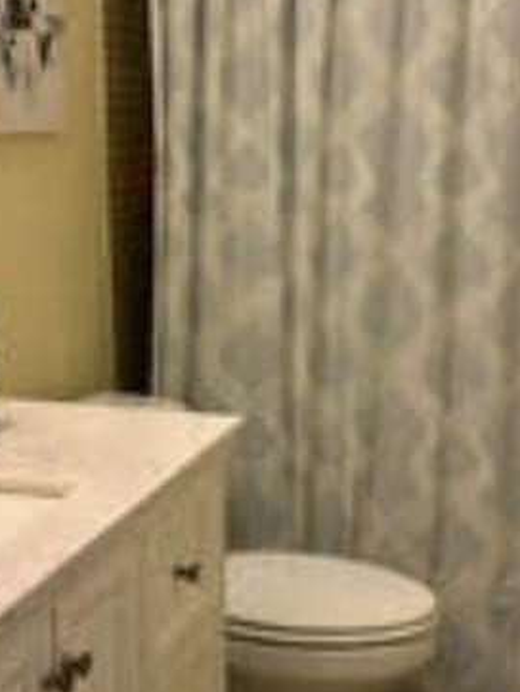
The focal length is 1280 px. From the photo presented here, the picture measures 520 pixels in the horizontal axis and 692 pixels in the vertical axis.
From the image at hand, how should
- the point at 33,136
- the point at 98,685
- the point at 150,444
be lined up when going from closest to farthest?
the point at 98,685 < the point at 150,444 < the point at 33,136

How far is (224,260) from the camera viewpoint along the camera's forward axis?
266 cm

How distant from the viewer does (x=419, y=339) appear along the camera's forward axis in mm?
2562

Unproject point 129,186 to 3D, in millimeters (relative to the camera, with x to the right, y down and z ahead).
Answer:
(-282, -344, 2752)

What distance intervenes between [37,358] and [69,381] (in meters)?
0.16

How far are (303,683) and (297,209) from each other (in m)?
0.94

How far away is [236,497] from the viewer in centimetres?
274

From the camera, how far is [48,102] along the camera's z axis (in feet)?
7.62

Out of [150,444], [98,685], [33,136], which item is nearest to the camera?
[98,685]

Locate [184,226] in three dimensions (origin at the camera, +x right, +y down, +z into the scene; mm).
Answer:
(-156, -248, 2647)

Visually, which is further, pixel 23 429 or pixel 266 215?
pixel 266 215

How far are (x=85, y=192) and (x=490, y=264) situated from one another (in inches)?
32.0

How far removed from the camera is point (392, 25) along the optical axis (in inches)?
97.9

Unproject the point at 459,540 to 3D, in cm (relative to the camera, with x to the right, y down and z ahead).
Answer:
(41, 40, 262)

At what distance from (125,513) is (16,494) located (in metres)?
0.20

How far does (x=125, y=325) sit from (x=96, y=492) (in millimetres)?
1253

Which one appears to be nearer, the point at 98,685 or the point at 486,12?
the point at 98,685

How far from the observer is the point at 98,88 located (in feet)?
8.42

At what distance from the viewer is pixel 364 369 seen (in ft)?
8.57

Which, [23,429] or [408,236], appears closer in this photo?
[23,429]

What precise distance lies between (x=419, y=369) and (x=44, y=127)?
877 mm

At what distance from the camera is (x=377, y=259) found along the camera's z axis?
2.57m

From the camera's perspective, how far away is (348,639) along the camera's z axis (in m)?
2.18
